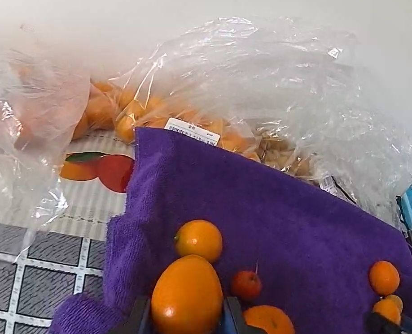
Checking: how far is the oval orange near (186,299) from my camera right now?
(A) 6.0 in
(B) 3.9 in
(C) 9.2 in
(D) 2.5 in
(B)
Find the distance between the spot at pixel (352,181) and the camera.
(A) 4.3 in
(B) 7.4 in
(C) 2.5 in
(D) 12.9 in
(D)
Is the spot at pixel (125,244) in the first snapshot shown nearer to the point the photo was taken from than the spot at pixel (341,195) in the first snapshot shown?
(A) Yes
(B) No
(A)
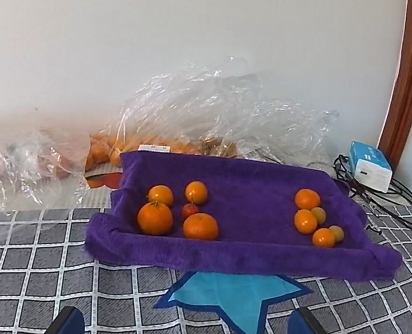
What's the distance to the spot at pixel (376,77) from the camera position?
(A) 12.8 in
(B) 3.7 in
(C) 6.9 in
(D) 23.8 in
(D)
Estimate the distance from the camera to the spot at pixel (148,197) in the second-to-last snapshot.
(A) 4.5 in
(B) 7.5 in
(B)
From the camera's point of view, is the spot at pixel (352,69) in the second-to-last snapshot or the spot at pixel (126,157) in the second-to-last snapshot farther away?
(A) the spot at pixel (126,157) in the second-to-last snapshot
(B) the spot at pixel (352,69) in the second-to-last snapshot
(B)
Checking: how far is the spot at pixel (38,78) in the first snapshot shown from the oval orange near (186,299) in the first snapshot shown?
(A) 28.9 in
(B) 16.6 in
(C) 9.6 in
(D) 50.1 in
(C)
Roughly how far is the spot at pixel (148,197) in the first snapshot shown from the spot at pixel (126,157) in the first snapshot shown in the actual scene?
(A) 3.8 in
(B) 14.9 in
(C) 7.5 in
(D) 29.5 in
(A)
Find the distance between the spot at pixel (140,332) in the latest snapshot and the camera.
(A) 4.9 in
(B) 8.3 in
(B)
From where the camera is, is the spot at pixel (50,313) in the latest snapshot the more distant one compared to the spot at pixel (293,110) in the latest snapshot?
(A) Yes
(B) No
(B)
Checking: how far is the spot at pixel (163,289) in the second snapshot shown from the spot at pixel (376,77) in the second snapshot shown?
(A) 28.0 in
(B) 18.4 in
(A)
